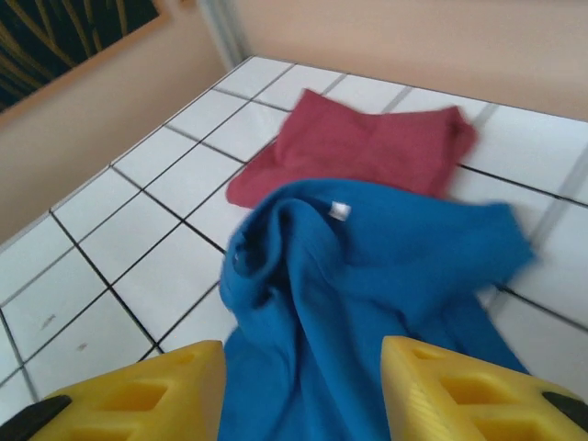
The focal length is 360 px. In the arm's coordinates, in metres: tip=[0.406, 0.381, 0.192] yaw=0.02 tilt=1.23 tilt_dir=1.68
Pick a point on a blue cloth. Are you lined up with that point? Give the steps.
Blue cloth: at (317, 285)
Going straight down, the gripper lands: below the picture
Gap right in the picture ≈ -0.021 m
Gap up in the picture ≈ 0.112 m
Picture right, in the arm's axes = (cos(yaw), sin(yaw)) = (cos(0.02), sin(0.02)) = (1.000, 0.020)
Picture up, in the arm's axes = (-sin(yaw), cos(yaw)) = (-0.020, 1.000)
Move = gap right × picture right + gap up × picture up = -0.021 × (1.000, 0.020) + 0.112 × (-0.020, 1.000) = (-0.023, 0.112) m
Goal = tip + move = (0.406, 0.381) + (-0.023, 0.112) = (0.383, 0.493) m
Length of the move = √((-0.023)² + 0.112²) = 0.114 m
Lined up (within 0.02 m)? 0.114 ≥ 0.02, so no
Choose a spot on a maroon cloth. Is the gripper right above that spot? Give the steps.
Maroon cloth: at (411, 152)
Going straight down, the gripper lands: below the picture
Gap right in the picture ≈ 0.077 m
Gap up in the picture ≈ 0.247 m
Picture right, in the arm's axes = (cos(yaw), sin(yaw)) = (cos(0.02), sin(0.02)) = (1.000, 0.020)
Picture up, in the arm's axes = (-sin(yaw), cos(yaw)) = (-0.020, 1.000)
Move = gap right × picture right + gap up × picture up = 0.077 × (1.000, 0.020) + 0.247 × (-0.020, 1.000) = (0.072, 0.249) m
Goal = tip + move = (0.406, 0.381) + (0.072, 0.249) = (0.478, 0.630) m
Length of the move = √(0.072² + 0.249²) = 0.259 m
Lined up (within 0.02 m)? 0.259 ≥ 0.02, so no
